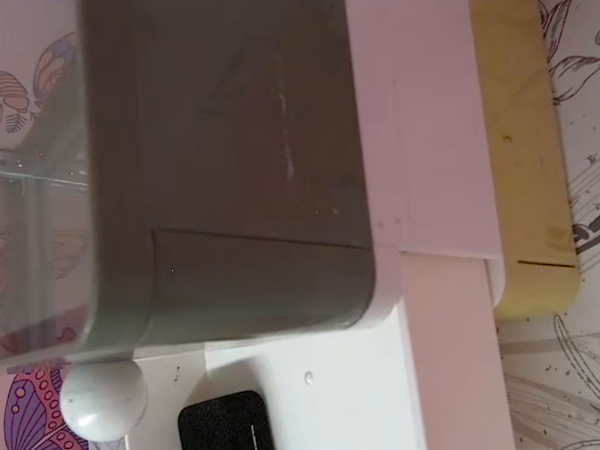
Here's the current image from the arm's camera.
Looking at this photo, what's the depth of pixel (570,258)?
A. 4 inches
B. 9 inches
Answer: B
How far is pixel (281,431) from me, looking through this camera?
A. 23 inches
B. 34 inches
C. 15 inches
D. 10 inches
Answer: D
How far into the scene is pixel (290,253), counting from the camera?
A. 4 inches
B. 2 inches
Answer: A
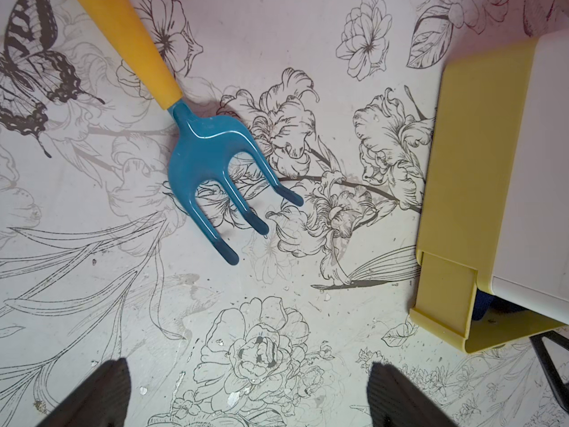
Looking at this photo, what's the depth of pixel (471,344)?
A. 8 inches
B. 20 inches
C. 5 inches
D. 13 inches
Answer: D
How far is pixel (43,27) from me, looking through this camera?
A. 4 inches
B. 6 inches
Answer: B
How far into the scene is pixel (508,160), counting from the camera?
A. 22 inches
B. 10 inches
C. 5 inches
Answer: B
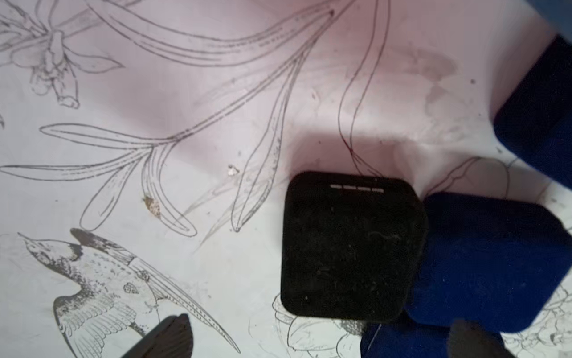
Looking at this photo, what's the depth of pixel (183,215)?
A. 3 inches
B. 6 inches
C. 2 inches
D. 1 inch
Answer: B
How far is pixel (39,89) from me, looking through this camera?
A. 7 inches
B. 5 inches
Answer: B
How far into the scene is pixel (34,296), counting from the camera?
A. 63 inches
B. 31 inches
C. 15 inches
D. 7 inches
Answer: D
